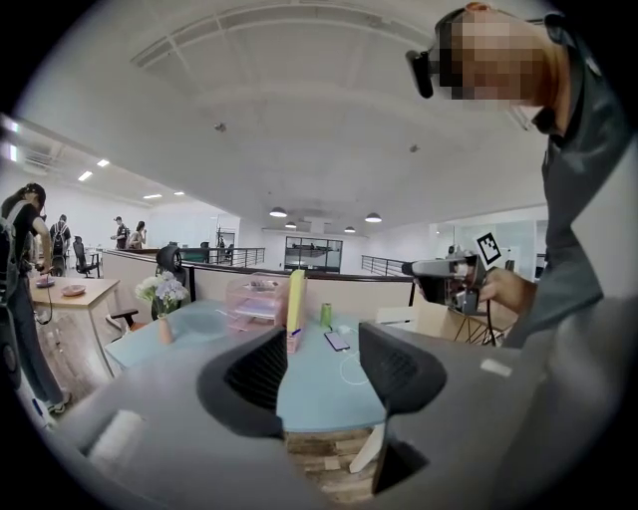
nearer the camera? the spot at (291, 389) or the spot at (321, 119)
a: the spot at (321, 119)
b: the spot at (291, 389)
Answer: b
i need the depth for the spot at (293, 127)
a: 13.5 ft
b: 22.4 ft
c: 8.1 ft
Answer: c
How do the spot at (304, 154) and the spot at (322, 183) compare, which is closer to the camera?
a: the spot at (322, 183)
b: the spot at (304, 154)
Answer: b
